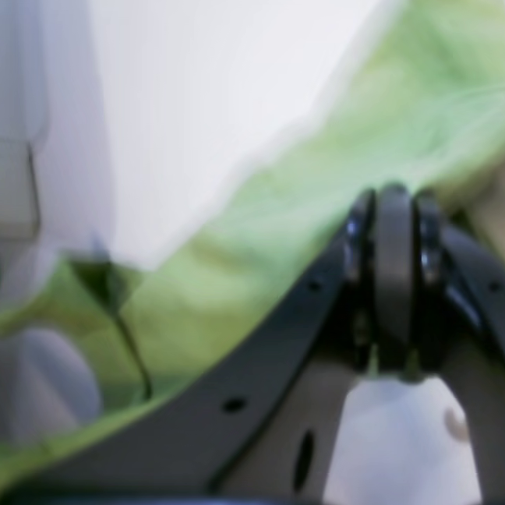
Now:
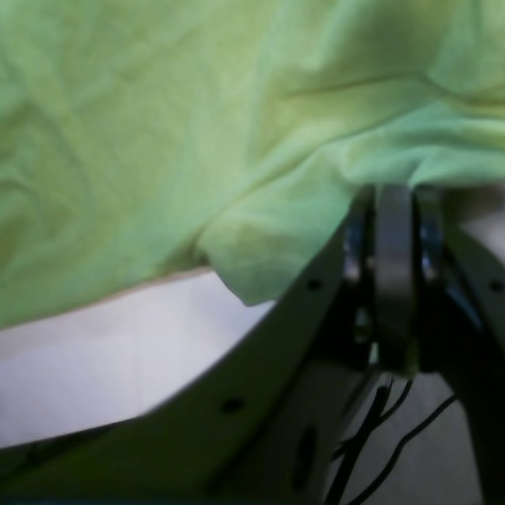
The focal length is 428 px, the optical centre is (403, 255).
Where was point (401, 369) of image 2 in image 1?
on the gripper
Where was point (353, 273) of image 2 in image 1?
on the gripper
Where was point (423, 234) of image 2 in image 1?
on the gripper
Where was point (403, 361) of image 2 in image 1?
on the gripper
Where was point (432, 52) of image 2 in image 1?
out of view
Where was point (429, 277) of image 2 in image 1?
on the gripper
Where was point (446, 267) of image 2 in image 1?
on the gripper
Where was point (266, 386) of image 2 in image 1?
on the gripper
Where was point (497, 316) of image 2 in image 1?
on the gripper
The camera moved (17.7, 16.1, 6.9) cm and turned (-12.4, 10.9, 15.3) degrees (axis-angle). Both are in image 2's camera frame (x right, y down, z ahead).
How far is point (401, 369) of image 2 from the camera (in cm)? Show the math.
In image 1: it moves with the camera, so can't triangulate
Estimated depth ≈ 9.9 cm
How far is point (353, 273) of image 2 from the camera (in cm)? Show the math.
In image 1: it moves with the camera, so can't triangulate
Estimated depth ≈ 9.0 cm
